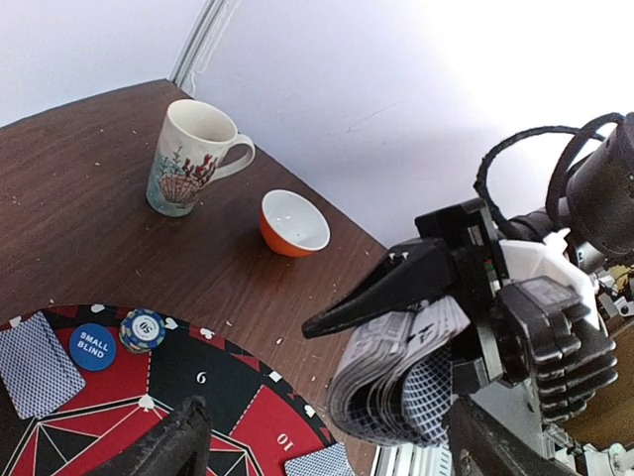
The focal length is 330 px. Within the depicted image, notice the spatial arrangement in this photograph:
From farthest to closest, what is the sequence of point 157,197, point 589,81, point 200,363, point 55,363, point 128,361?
point 589,81
point 157,197
point 200,363
point 128,361
point 55,363

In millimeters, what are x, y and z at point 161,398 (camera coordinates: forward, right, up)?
(273, -159, -144)

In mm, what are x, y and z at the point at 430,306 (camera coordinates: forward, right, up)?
(135, 44, -25)

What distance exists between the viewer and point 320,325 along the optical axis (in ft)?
0.518

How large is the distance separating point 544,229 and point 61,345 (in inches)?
15.36

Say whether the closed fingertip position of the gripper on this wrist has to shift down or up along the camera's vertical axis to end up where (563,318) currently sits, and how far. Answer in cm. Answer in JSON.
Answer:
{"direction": "up", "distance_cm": 3.4}

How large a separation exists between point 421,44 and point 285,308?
536 mm

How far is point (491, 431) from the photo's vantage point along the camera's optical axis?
6.7 centimetres

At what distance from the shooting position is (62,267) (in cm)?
28.3

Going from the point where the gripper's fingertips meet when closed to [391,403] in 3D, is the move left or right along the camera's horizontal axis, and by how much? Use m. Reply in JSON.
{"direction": "right", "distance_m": 0.019}

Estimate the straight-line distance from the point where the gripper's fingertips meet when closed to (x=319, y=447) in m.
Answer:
0.299

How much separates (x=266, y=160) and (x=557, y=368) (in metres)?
0.655

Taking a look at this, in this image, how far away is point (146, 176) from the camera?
0.437 m

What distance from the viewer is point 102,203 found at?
362 millimetres

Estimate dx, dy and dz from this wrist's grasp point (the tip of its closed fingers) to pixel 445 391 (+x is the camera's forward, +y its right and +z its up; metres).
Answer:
(0.008, 0.039, 0.004)

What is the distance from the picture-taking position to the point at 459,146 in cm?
61.9

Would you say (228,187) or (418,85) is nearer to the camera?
(228,187)

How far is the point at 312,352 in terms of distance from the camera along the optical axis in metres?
0.426

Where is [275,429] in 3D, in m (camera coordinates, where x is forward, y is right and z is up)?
(0.322, -0.055, -0.196)

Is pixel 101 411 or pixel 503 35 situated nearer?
pixel 101 411

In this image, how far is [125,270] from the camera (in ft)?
1.096

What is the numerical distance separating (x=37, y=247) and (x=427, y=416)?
397 millimetres

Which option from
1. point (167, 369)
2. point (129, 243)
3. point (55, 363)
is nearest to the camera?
point (55, 363)

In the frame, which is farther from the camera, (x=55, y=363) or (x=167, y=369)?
(x=167, y=369)

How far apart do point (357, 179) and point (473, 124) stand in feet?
0.896

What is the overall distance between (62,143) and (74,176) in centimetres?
7.4

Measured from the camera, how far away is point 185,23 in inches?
22.00
